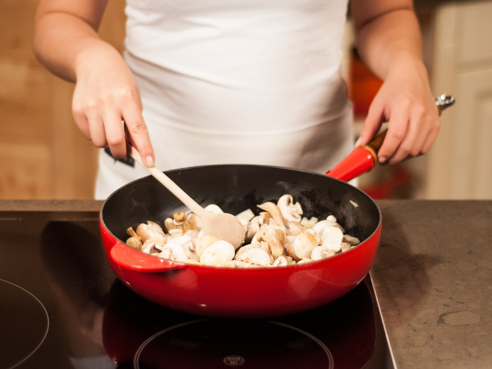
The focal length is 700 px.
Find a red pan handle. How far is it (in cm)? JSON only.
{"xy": [371, 150], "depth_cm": 84.7}
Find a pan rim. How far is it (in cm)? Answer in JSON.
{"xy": [237, 270], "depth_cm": 59.6}
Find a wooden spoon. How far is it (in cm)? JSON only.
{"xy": [207, 219], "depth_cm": 77.7}
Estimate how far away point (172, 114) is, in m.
1.038
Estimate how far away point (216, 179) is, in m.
0.861
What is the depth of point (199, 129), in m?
1.028
